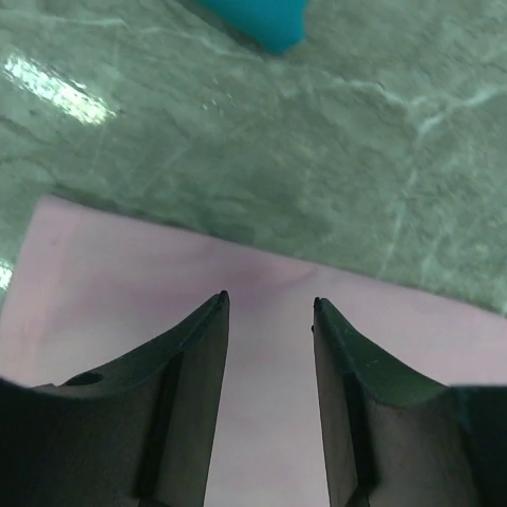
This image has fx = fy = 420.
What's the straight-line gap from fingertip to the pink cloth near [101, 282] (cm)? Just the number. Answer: 9.9
